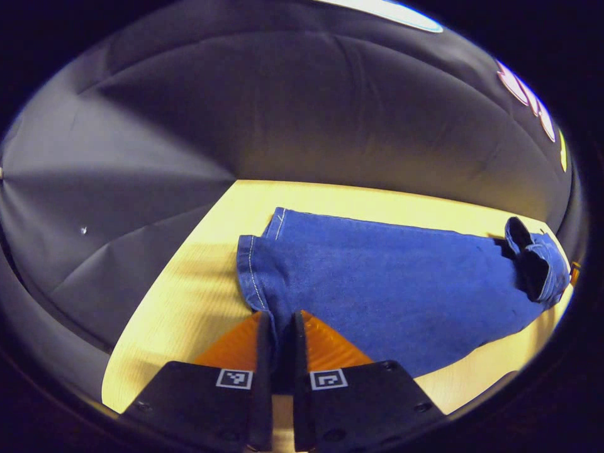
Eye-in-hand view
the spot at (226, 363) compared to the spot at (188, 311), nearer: The spot at (226, 363).
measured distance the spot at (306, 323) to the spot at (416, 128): 299 millimeters.
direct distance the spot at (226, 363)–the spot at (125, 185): 329 millimeters.
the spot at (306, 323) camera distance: 112 millimeters.
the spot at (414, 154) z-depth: 258 millimeters.
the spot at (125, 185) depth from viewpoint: 223 millimeters.
